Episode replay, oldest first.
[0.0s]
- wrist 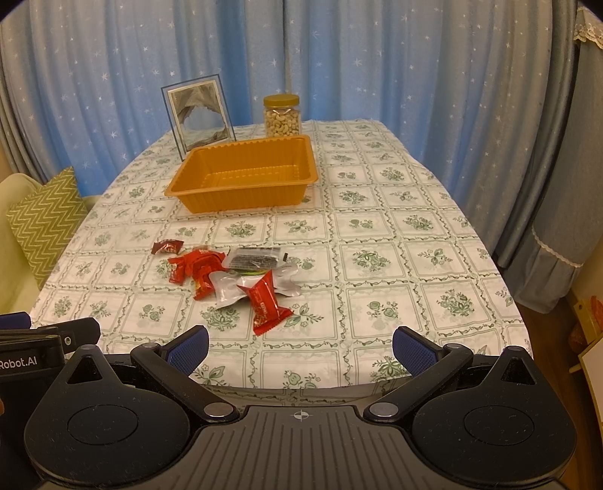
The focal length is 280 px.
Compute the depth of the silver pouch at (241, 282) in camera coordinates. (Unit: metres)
0.351 m
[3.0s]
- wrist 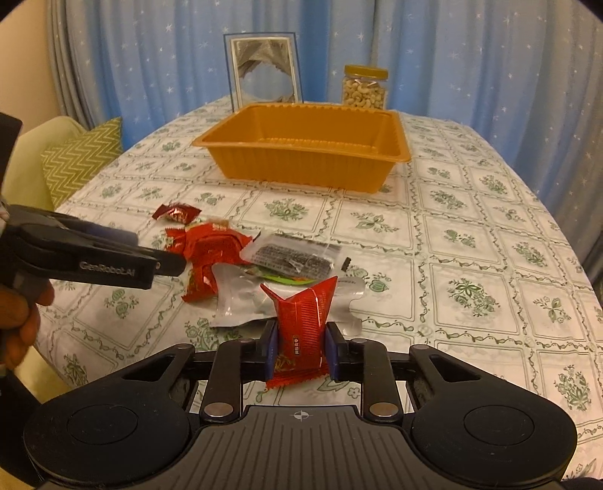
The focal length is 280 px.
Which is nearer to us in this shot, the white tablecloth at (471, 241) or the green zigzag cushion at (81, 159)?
The white tablecloth
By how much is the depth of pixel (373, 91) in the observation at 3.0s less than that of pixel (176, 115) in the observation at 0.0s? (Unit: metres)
0.133 m
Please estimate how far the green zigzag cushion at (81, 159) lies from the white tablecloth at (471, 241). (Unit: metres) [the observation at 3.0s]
1.177 m
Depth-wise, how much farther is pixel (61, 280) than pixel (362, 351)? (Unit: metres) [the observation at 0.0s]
0.099 m
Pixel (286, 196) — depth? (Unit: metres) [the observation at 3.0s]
0.339 m
